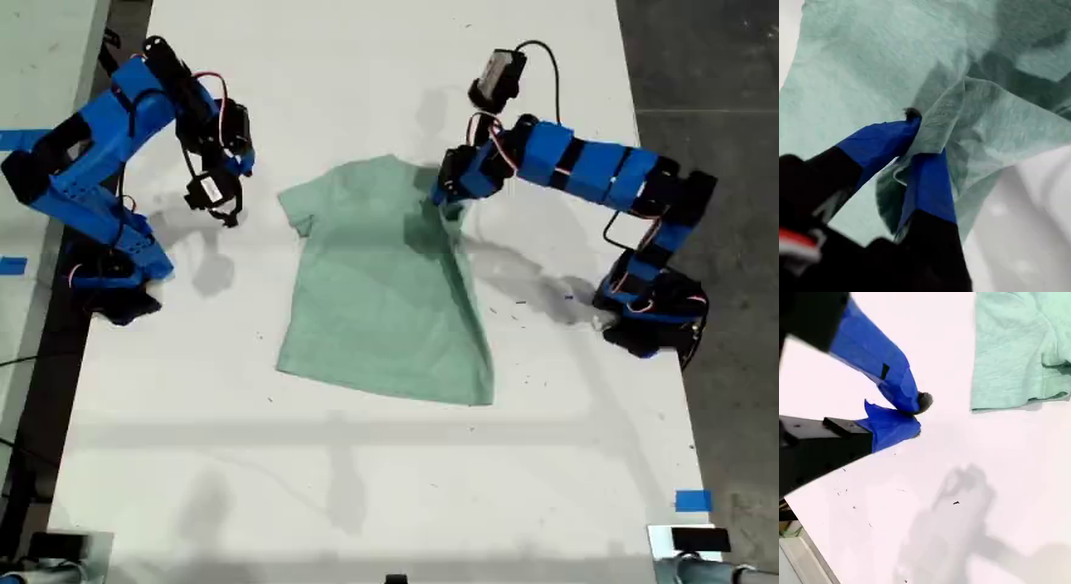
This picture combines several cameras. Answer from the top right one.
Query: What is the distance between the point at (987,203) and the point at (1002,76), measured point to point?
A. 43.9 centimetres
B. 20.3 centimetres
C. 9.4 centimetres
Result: C
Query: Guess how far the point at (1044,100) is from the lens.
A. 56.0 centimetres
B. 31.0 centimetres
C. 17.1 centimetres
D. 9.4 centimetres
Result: C
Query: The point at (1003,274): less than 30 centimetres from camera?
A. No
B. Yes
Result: B
